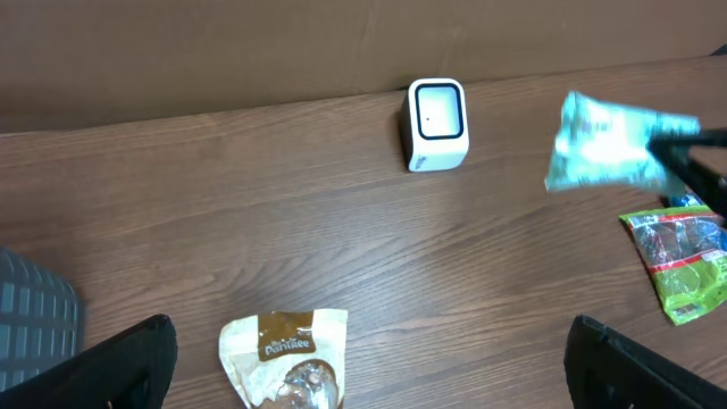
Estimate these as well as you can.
Query: my fingertips and the grey bin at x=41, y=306, less than 27 centimetres apart? Reply YES or NO.
Result: NO
Query: Gripper needs to go left or right to reach the teal packet at x=602, y=155? Answer in a sentence.
Result: To line up with the teal packet at x=602, y=155, the gripper must shift right.
Query: how far ahead along the gripper direction is the teal packet at x=602, y=155
Answer in centimetres. Answer in a sentence.
Result: The remaining forward travel before the fingers are even with the teal packet at x=602, y=155 is 24.9 centimetres.
